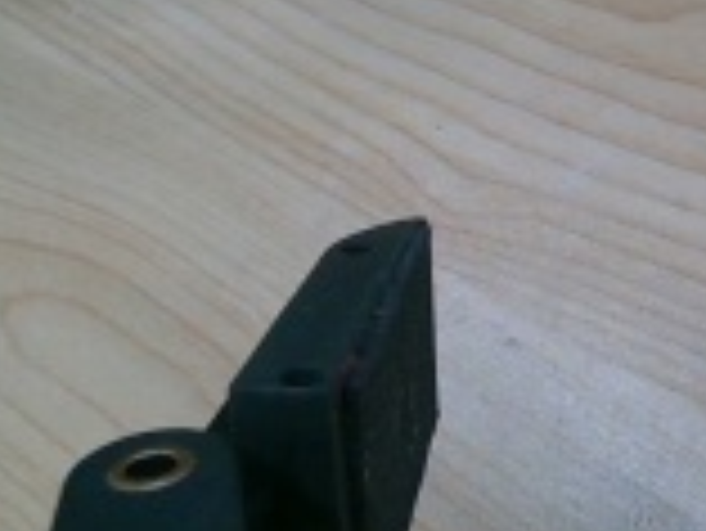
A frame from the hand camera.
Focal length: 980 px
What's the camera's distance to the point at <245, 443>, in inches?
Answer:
About 2.9in
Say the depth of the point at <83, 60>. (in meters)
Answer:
About 0.210m
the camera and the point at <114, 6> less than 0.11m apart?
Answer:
No
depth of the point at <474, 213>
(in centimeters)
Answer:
About 16.4cm
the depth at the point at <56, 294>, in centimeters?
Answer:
About 17.0cm
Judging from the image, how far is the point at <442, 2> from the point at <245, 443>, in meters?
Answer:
About 0.147m
